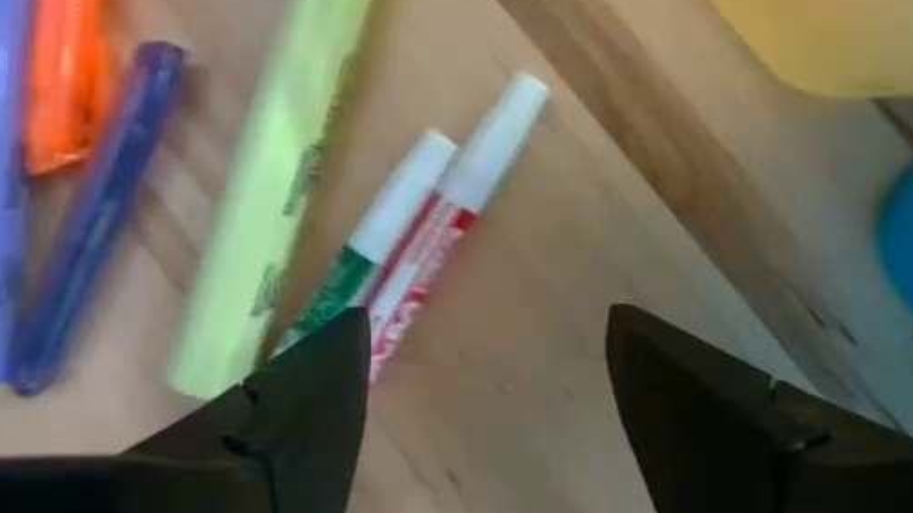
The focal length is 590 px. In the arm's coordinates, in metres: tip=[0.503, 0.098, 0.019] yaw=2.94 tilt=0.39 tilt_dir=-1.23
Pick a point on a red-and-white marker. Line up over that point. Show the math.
Red-and-white marker: at (451, 231)
Spot straight below the gripper: (498, 313)
Offset right in the image ≈ -0.010 m
Offset up in the image ≈ 0.017 m
Image right, in the arm's axes = (cos(yaw), sin(yaw)) = (cos(2.94), sin(2.94)) = (-0.980, 0.200)
Image up, in the arm's axes = (-sin(yaw), cos(yaw)) = (-0.200, -0.980)
Move = offset right × image right + offset up × image up = -0.010 × (-0.980, 0.200) + 0.017 × (-0.200, -0.980) = (0.006, -0.019) m
Target = tip + move = (0.503, 0.098) + (0.006, -0.019) = (0.509, 0.079) m
Distance to move = √(0.006² + (-0.019)²) = 0.01992 m
Lined up already (within 0.02 m)? 0.01992 < 0.02, so yes
